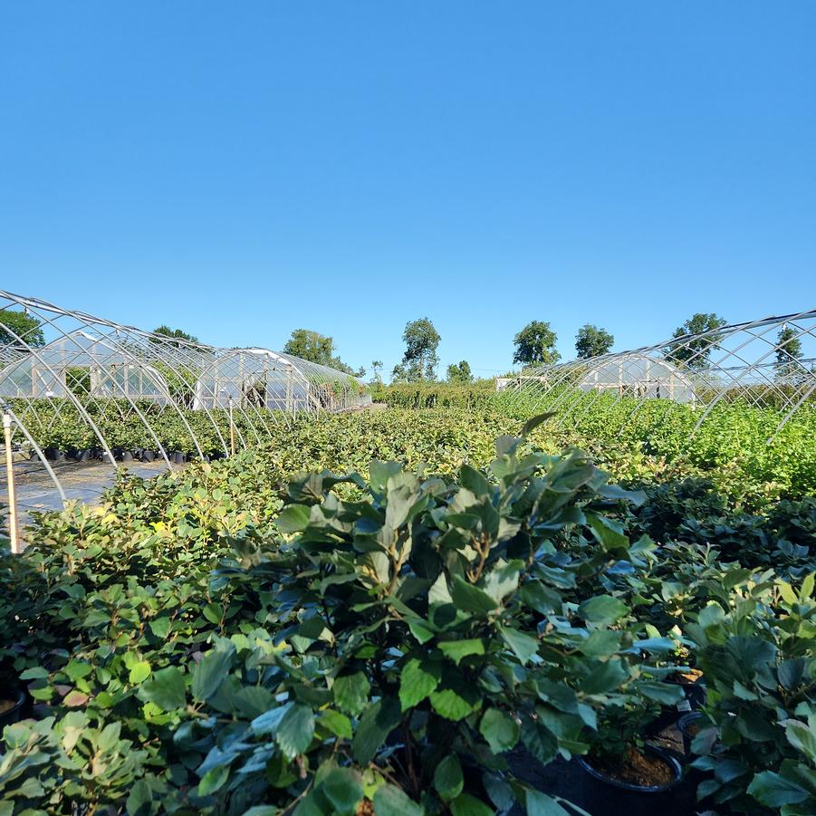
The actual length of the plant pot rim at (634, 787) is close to 0.24 meters.
